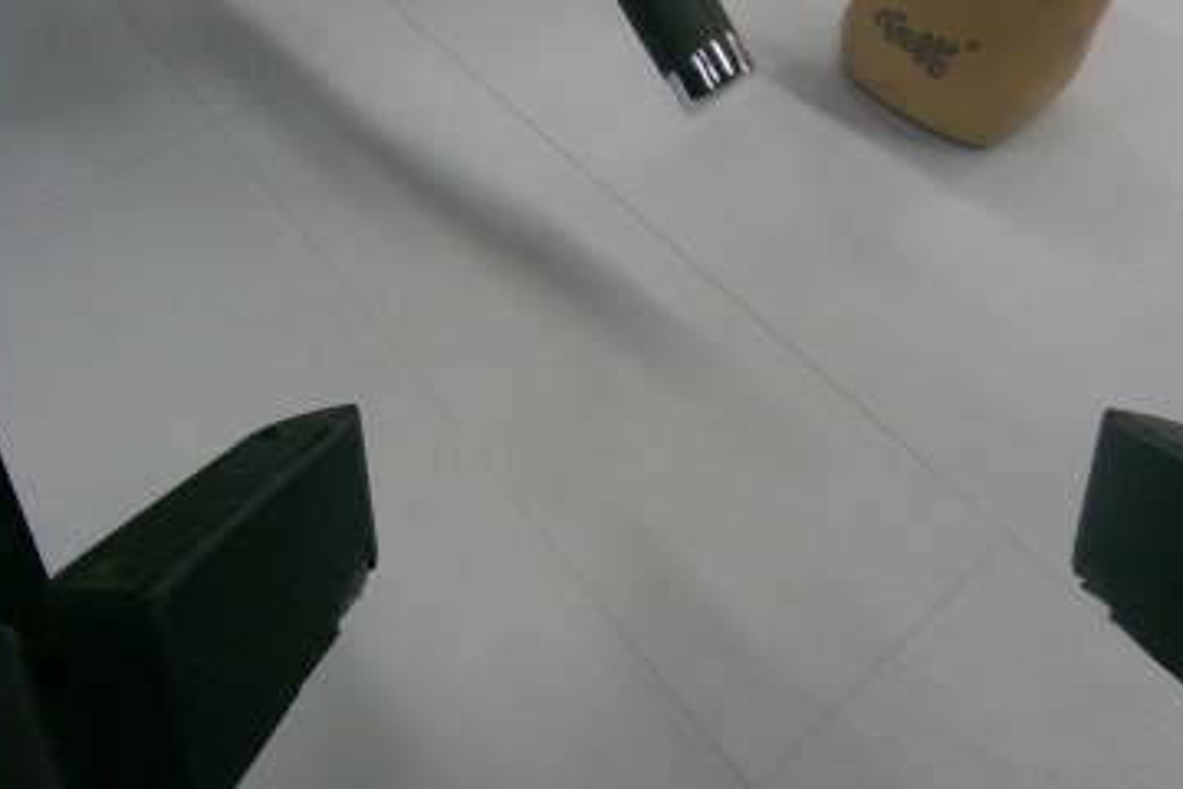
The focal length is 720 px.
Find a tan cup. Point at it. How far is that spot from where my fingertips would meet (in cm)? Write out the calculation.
Where the fingertips would meet: at (712, 435), depth ≈ 11.2 cm
Tan cup: at (964, 60), depth ≈ 23.0 cm
Ahead = object depth - fingertip depth = 23.0 - 11.2 = 11.8 cm
Right of the fingertips ≈ 9.1 cm
Down from the fingertips ≈ -11.4 cm
Distance = √(ahead² + right² + down²) = √(11.8² + 9.1² + (-11.4)²) = 18.8 cm
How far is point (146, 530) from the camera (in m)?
0.07
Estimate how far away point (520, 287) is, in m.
0.23
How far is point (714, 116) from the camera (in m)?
0.27
